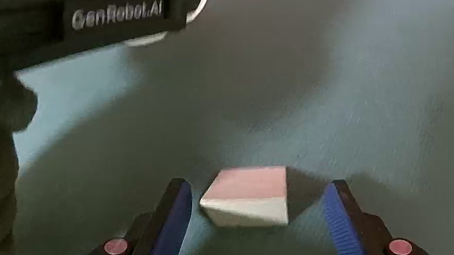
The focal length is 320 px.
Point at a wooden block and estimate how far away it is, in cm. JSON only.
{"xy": [245, 196], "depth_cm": 11.4}
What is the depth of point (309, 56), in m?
0.182
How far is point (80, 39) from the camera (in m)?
0.069
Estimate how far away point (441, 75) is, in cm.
16.2
